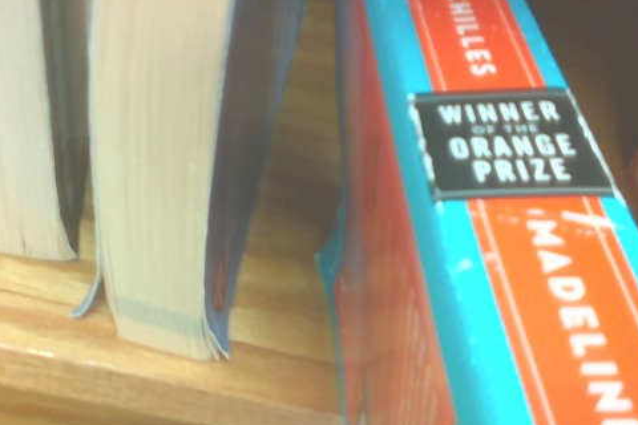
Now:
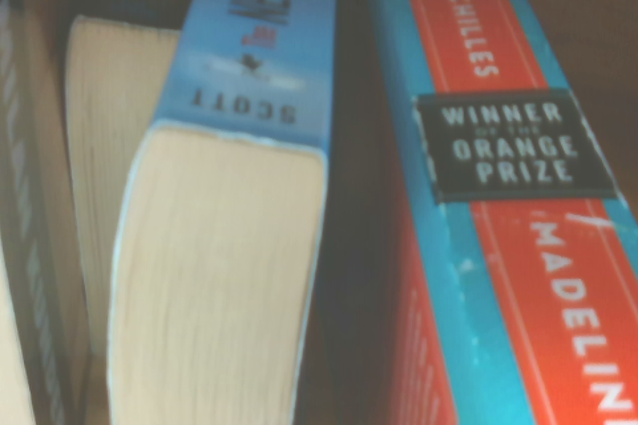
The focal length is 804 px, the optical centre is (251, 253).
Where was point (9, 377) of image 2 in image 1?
[35, 90]
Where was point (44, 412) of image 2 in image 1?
[58, 134]
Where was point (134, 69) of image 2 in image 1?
out of view
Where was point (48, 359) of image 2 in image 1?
[63, 93]
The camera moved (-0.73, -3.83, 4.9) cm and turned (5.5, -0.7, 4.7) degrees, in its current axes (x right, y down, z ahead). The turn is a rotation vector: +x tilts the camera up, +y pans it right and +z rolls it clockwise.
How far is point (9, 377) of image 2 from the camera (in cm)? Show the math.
In image 1: (35, 90)
Lens distortion: small
With the camera's turn undone = (35, 90) rotated by (-5.5, 0.7, -4.7) degrees = (39, 187)
Disparity in y = 187 - 377 = -190 px
Pixels from centre = 187 - 253 = -66 px
Depth = (focal length * move down - pixels from centre * move ahead) / disparity = (804 * (-3.83) - (-66) * 4.9) / (-190) = (-3079.32 - (-323.4)) / (-190) = -2755.92 / (-190) = 14.5 cm
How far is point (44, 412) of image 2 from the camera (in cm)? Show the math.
In image 1: (58, 134)
Lens distortion: small
With the camera's turn undone = (58, 134) rotated by (-5.5, 0.7, -4.7) degrees = (64, 228)
Disparity in y = 228 - 412 = -184 px
Pixels from centre = 228 - 253 = -25 px
Depth = (focal length * move down - pixels from centre * move ahead) / disparity = (804 * (-3.83) - (-25) * 4.9) / (-184) = (-3079.32 - (-122.5)) / (-184) = -2956.82 / (-184) = 16.1 cm
